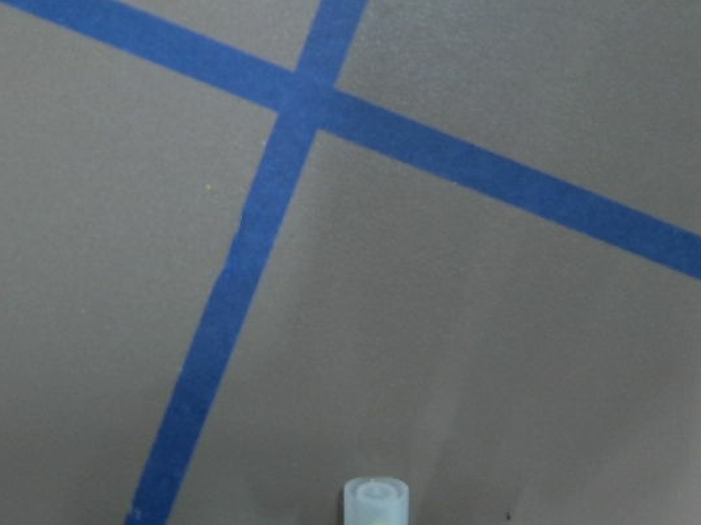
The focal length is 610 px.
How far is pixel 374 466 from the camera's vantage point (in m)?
0.155

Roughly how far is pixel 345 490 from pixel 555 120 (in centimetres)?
10.4

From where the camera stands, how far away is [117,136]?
144mm

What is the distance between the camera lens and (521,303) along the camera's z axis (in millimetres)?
155

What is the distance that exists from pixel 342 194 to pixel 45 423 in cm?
9.4

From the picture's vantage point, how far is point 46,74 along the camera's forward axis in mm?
141

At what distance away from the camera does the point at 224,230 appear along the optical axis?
0.148 meters

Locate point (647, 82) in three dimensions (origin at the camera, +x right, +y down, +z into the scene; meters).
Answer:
(0.073, -0.044, 0.153)

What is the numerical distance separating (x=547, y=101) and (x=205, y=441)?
120 millimetres

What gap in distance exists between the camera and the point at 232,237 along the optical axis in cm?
14.8

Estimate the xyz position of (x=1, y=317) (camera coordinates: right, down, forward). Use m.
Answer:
(-0.085, 0.014, 0.145)

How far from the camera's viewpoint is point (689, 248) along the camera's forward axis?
0.157 meters

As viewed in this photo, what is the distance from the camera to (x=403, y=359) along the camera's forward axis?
0.154m

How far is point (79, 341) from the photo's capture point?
0.147 meters

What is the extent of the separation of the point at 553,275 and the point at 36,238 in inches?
5.03

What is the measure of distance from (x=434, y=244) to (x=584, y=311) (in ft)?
0.139

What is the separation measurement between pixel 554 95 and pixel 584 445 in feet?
0.294

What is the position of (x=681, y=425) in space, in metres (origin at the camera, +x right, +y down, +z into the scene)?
(0.087, 0.043, 0.161)
